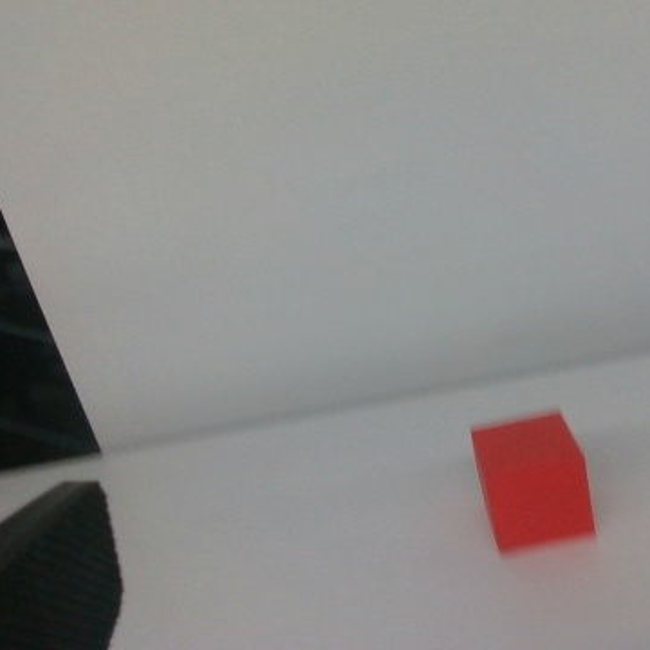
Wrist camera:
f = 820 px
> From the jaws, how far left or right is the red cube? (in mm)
58 mm to the right
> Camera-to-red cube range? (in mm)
around 401 mm
